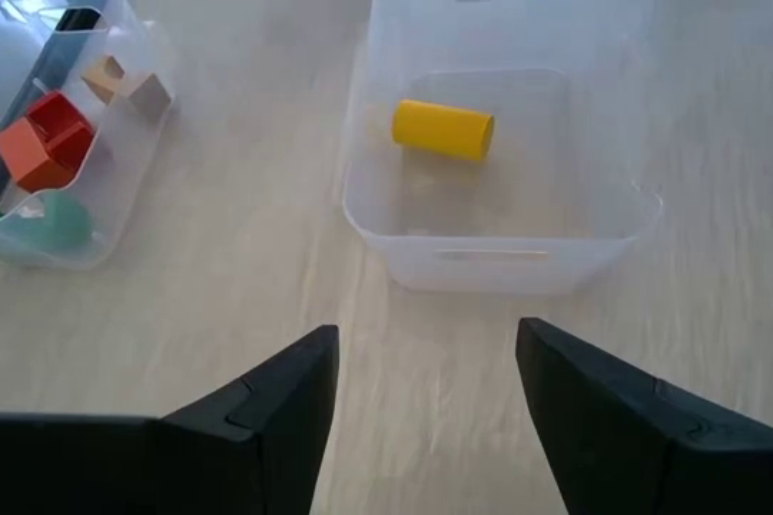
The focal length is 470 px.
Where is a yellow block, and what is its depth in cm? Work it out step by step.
Pixel: (437, 128)
Edge pixels: (394, 119), (490, 138)
Apparent size = √((490 - 394)² + (138 - 119)²) = 98 px
True size ≈ 6.2 cm
Depth = focal length · true size / apparent size = 470 · 6.2 / 98 = 29.7 cm
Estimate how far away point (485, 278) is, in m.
0.247
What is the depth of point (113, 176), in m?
0.324
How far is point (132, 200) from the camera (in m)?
0.346
